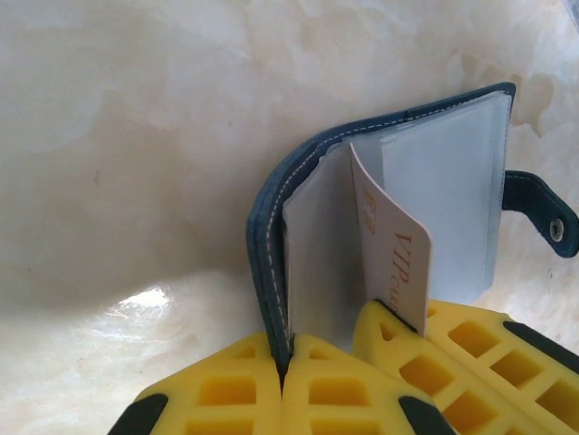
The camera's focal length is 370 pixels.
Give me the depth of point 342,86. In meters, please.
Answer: Point 342,86 sits about 0.122 m away.
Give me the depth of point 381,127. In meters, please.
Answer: Point 381,127 sits about 0.131 m away.
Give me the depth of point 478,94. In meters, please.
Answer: Point 478,94 sits about 0.154 m away.
